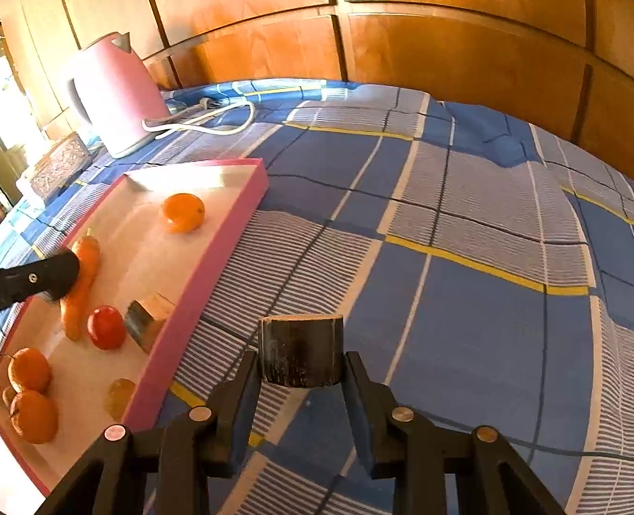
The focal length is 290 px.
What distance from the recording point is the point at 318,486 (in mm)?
99

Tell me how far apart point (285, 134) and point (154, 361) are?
0.291 metres

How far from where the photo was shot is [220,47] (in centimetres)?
41.7

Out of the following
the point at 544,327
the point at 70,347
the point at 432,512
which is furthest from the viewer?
the point at 70,347

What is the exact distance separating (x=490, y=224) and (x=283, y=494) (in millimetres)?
227

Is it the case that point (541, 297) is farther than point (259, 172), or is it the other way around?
point (259, 172)

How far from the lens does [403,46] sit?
0.328 m

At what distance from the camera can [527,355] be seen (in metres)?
0.128

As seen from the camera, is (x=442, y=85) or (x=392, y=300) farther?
(x=442, y=85)

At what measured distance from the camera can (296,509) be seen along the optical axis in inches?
3.62

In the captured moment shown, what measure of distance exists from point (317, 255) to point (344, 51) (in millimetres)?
374

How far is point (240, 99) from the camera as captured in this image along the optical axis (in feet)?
1.577

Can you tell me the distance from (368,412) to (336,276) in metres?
0.112

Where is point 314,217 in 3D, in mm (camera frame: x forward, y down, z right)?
(223, -31, -2)

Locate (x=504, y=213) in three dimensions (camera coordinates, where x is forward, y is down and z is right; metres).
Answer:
(0.206, -0.040, 0.158)

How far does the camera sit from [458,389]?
0.124 m

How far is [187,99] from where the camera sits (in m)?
0.506

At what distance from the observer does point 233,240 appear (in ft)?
0.663

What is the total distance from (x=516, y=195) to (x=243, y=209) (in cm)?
24.1

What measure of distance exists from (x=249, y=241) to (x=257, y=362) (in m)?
0.124

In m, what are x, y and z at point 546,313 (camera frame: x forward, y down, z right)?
(0.143, 0.032, 0.151)

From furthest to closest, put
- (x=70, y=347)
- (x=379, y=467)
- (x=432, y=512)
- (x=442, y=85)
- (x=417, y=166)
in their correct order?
(x=442, y=85), (x=417, y=166), (x=70, y=347), (x=379, y=467), (x=432, y=512)
